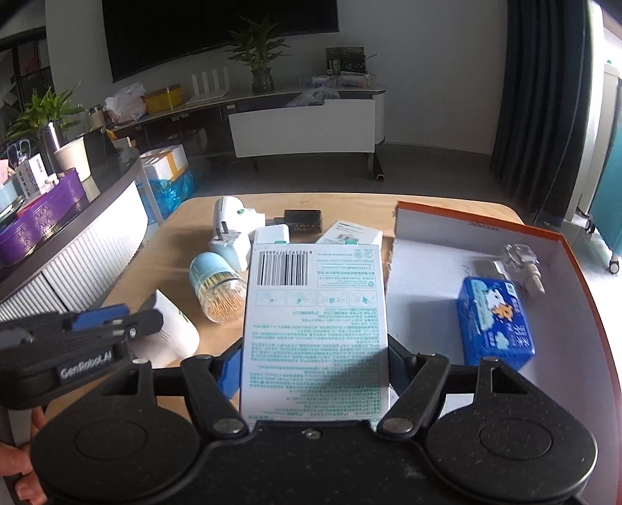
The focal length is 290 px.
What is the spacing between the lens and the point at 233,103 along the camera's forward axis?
1098mm

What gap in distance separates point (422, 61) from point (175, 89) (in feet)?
4.311

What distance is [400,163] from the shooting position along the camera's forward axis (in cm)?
140.6

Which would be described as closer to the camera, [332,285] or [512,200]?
[332,285]

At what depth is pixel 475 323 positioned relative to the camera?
0.672ft

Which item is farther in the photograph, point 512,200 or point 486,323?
point 512,200

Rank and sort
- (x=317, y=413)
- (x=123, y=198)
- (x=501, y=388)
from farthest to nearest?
(x=123, y=198)
(x=317, y=413)
(x=501, y=388)

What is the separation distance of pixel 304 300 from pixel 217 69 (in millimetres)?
1627

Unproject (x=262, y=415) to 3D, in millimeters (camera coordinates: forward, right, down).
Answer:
(96, -18, 53)

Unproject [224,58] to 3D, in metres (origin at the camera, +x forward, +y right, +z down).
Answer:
(1.161, -0.466, -1.125)

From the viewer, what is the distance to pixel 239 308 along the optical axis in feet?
0.838

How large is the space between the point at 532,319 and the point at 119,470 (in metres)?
0.327

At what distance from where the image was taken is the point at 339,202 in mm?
419

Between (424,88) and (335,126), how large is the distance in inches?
24.29

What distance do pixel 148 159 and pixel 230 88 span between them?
0.587m

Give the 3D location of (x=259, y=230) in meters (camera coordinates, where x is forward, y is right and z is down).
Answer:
(0.336, -0.063, -0.049)

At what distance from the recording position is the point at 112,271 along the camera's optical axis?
0.515 m

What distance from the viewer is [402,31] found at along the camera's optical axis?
101.0cm

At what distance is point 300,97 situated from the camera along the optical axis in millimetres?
1035

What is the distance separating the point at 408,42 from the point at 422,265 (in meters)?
1.413

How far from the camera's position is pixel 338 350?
10.3cm

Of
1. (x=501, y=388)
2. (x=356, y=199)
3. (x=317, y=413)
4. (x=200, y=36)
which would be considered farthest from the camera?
(x=200, y=36)

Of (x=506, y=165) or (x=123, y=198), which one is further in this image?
(x=506, y=165)
